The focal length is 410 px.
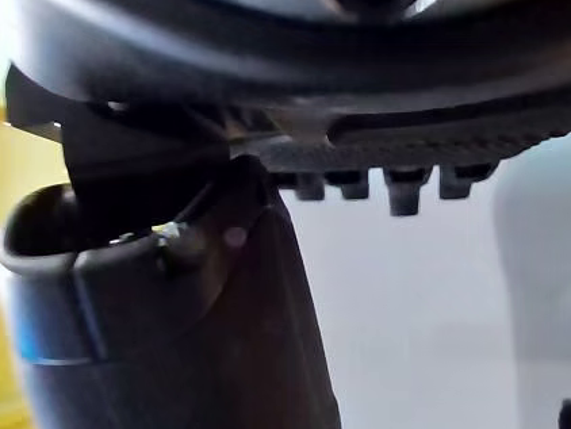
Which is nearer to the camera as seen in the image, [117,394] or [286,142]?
[117,394]

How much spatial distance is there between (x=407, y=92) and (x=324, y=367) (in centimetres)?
5.6

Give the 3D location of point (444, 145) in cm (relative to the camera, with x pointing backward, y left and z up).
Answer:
(-8.1, -3.2, 1.4)

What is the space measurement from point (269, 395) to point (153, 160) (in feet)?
0.130

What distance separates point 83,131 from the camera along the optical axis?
65mm

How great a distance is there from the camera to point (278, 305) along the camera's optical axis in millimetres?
65

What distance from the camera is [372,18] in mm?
62

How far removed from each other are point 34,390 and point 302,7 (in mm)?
63

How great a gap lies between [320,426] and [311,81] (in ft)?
0.195

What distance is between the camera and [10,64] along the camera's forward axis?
0.063 metres

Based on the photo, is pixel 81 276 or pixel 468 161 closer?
pixel 81 276

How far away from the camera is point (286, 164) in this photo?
9.3 centimetres

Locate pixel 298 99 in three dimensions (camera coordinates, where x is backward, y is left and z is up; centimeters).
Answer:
(-6.4, -0.2, 1.8)

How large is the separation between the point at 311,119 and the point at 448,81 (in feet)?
0.078

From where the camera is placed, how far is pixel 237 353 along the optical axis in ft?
0.188

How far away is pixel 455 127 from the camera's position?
0.073 m

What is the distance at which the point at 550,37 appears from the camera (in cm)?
5.3

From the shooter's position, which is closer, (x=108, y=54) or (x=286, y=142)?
(x=108, y=54)

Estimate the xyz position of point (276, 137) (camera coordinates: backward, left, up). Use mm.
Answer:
(-78, 1, 14)

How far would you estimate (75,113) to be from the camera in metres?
0.066
